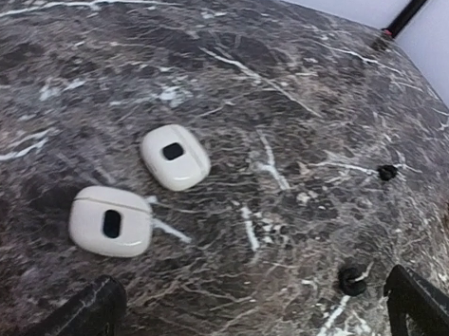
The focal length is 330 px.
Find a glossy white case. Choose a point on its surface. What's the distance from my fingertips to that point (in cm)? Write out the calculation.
Where the fingertips would meet: at (257, 294), depth ≈ 9.2 cm
Glossy white case: at (179, 173), depth ≈ 23.2 cm
Ahead = object depth − fingertip depth = 23.2 − 9.2 = 14.0 cm
Right of the fingertips ≈ -5.3 cm
Down from the fingertips ≈ -1.7 cm
Total distance = √(ahead² + right² + down²) = √(14.0² + (-5.3)² + (-1.7)²) = 15.1 cm
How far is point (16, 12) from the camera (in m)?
0.270
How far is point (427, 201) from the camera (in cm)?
40.4
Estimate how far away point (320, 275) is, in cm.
25.4
